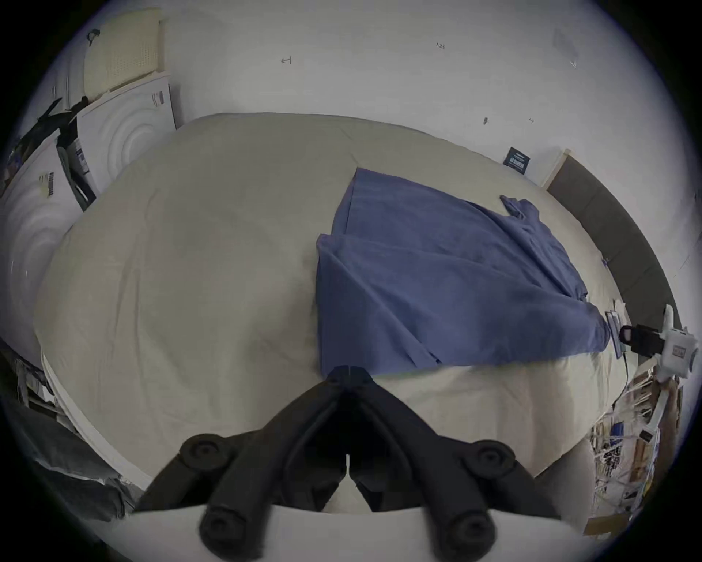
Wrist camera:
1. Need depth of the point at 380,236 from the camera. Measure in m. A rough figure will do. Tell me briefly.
The point at 380,236 is at a depth of 0.26 m.
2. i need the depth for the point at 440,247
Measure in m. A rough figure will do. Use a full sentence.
Seen from the camera, the point at 440,247 lies at a depth of 0.27 m.
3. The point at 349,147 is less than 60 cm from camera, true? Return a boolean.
True
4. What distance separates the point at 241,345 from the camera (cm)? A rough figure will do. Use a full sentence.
The z-distance from the camera to the point at 241,345 is 17 cm.
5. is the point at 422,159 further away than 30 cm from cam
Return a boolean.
True
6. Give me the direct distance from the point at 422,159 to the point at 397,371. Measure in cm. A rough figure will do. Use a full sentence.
A string stretched from the point at 422,159 to the point at 397,371 would measure 55 cm.
